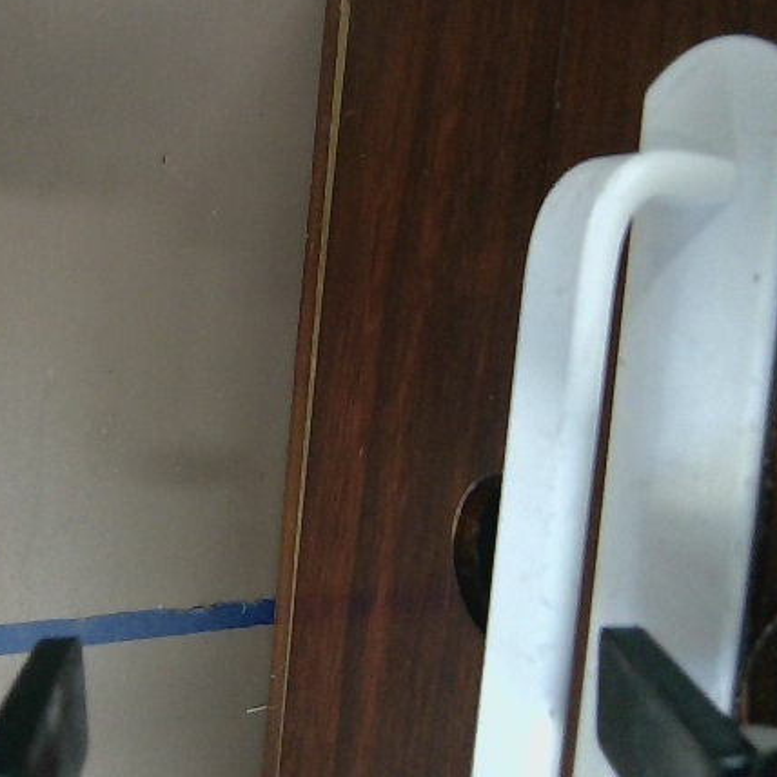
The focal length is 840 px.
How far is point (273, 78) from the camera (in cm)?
27.9
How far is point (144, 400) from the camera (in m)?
0.272
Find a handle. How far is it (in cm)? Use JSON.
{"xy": [701, 196], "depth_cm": 13.6}
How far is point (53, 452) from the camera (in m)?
0.261
